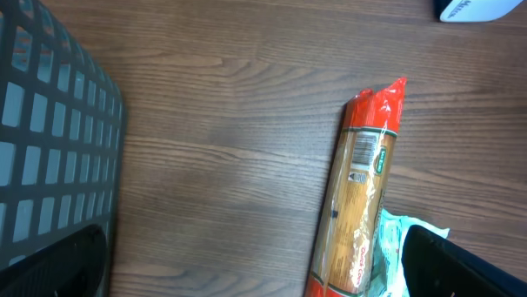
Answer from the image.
- What vertical jog, in the gripper's own frame, puts the fingertips in line with the white barcode scanner at pixel <468, 2>?
- up: 7.4 centimetres
- Give me the range from the camera to the white barcode scanner at pixel <468, 2>.
- 35.4 centimetres
- lateral offset of the white barcode scanner at pixel <468, 2> from the gripper fingers?
- right: 27.7 centimetres
